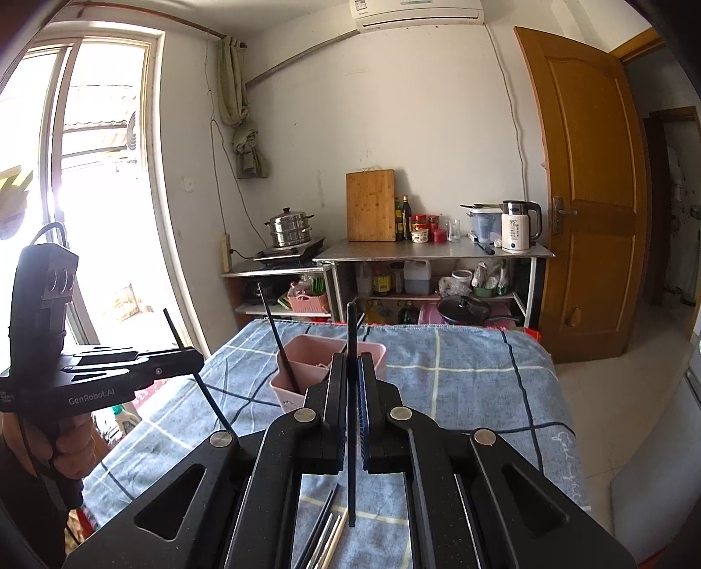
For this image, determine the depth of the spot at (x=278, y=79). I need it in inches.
Approximately 55.8 in.
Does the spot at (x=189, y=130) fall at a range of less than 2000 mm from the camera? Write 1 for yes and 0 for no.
1
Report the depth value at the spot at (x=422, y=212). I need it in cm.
Approximately 154.1 cm.
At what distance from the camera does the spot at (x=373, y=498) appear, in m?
Approximately 0.263 m.
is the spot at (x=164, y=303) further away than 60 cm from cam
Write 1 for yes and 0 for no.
1
